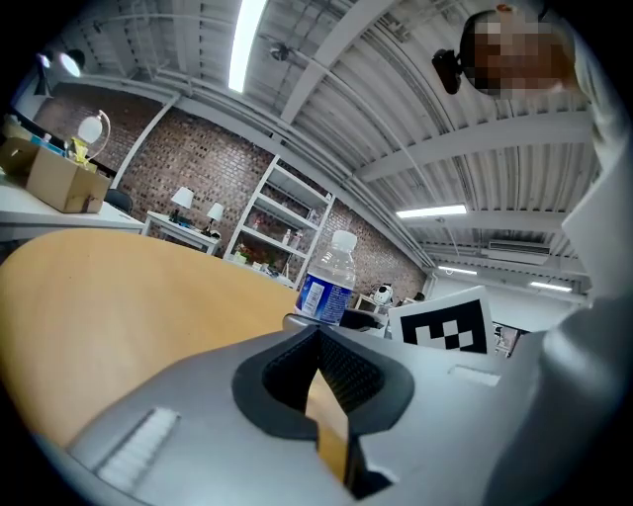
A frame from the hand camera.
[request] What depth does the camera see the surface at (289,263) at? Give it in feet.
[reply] 8.4 ft
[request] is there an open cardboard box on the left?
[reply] Yes, on the white table.
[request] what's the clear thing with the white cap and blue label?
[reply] It's a plastic bottle.
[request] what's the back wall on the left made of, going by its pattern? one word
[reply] Brick
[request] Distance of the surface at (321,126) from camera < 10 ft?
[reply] yes
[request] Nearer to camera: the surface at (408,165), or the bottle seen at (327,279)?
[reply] the bottle seen at (327,279)
